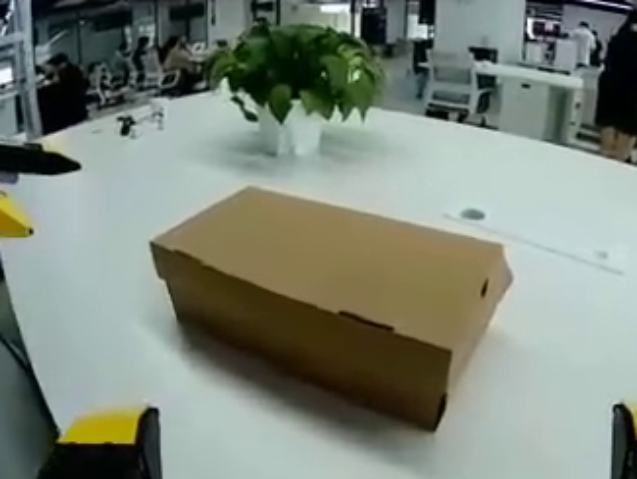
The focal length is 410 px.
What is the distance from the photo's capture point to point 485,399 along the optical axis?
30.3cm

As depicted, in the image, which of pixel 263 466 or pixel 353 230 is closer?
pixel 263 466

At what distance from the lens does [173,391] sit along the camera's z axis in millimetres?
334

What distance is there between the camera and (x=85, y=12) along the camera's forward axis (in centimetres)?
516.7

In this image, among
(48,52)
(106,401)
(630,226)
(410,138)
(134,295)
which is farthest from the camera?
(48,52)

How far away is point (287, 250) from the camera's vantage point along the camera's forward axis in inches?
14.10

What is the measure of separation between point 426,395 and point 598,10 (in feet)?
22.391

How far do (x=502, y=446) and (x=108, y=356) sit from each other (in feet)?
1.211

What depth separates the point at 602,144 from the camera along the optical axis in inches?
89.32

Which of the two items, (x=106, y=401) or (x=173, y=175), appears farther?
(x=173, y=175)

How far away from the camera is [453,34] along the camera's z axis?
494.6 cm

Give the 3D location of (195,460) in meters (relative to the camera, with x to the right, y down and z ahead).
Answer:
(-0.099, 0.165, 0.271)

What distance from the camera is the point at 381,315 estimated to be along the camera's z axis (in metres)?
0.273

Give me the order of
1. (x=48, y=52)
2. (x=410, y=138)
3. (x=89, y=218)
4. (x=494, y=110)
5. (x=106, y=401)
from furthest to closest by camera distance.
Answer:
1. (x=48, y=52)
2. (x=494, y=110)
3. (x=410, y=138)
4. (x=89, y=218)
5. (x=106, y=401)

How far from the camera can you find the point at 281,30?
72.7 centimetres

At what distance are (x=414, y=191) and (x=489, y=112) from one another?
297.4 cm

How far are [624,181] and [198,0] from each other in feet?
24.686

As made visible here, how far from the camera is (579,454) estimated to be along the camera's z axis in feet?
0.776

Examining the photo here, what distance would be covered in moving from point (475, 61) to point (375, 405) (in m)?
3.419

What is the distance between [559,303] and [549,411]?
6.40 inches

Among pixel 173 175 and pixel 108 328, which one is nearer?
pixel 108 328

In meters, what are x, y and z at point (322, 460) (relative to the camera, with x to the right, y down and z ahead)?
(-0.002, 0.160, 0.271)

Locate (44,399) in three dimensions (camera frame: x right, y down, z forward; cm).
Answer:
(-27.2, 15.2, 31.4)
